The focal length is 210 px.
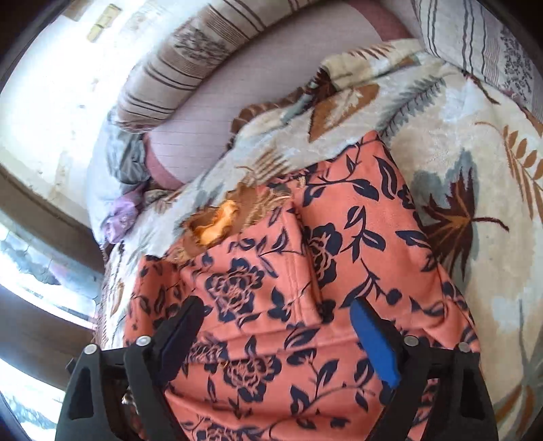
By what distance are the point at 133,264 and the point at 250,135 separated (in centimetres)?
47.2

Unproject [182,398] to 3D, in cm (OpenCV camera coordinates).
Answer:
(-11.5, 19.8, 18.2)

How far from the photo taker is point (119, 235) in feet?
1.80

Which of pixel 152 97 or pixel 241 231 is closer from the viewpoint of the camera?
pixel 241 231

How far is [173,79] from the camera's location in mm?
282

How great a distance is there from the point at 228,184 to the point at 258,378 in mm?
310

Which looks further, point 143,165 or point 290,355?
point 143,165

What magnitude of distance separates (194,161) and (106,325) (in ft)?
2.10

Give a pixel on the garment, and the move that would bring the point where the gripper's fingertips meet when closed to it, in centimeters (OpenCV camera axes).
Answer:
(339, 237), offset (5.5, -3.8, 4.9)

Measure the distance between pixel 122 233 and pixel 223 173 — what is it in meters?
0.45

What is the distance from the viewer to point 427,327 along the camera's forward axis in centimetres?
10.5

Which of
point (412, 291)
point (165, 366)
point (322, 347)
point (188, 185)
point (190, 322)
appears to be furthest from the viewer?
point (188, 185)

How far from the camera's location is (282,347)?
16.3cm

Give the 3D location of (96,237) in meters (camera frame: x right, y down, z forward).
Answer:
(-0.860, -0.008, 0.728)

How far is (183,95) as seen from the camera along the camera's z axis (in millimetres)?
352

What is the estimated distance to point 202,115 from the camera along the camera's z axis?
39.7 cm

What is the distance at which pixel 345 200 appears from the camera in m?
0.18

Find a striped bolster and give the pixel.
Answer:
(190,61)

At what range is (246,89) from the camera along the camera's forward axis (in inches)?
13.85
